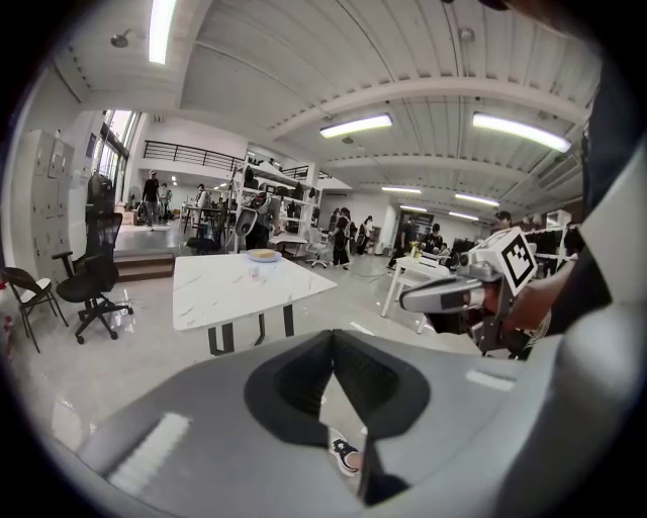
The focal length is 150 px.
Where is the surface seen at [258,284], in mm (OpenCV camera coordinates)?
(-306, 124, 641)

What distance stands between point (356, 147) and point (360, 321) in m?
3.54

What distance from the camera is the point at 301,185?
10.674 ft

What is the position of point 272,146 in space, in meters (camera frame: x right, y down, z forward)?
(-1.218, -2.499, 2.867)

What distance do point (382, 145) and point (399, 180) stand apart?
2099mm

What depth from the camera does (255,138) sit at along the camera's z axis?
8.268 ft

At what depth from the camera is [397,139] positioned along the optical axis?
90.14 inches

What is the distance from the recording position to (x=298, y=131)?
260.7 cm

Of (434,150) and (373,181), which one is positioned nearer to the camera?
(434,150)

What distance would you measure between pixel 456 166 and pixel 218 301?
3997 mm

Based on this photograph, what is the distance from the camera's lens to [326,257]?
4.28m

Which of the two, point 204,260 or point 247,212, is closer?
point 204,260

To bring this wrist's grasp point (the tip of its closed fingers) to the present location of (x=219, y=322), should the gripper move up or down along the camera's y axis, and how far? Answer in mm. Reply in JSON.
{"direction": "down", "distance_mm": 139}

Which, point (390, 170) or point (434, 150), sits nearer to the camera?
point (434, 150)

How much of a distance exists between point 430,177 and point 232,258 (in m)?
4.90

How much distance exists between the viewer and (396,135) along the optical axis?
217.9 centimetres

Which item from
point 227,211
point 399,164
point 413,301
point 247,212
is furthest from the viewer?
point 399,164

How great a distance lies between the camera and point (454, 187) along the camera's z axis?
3.49m

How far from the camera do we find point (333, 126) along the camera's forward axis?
6.321ft

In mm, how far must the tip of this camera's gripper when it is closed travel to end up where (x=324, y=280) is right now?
722

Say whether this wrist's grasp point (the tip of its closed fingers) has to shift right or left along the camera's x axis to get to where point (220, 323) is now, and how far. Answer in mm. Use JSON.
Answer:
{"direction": "left", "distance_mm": 322}

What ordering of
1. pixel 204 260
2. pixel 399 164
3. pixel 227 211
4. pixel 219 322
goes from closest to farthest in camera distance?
pixel 219 322
pixel 204 260
pixel 227 211
pixel 399 164

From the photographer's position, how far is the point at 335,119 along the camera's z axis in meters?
2.12

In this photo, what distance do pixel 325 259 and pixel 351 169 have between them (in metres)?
2.94

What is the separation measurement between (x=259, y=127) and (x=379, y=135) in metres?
2.44

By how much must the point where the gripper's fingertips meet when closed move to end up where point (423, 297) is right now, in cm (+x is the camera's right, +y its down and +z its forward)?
(11.1, -0.3, 5.7)

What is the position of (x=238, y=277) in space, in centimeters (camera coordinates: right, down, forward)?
(-42.4, 9.8, 66.6)
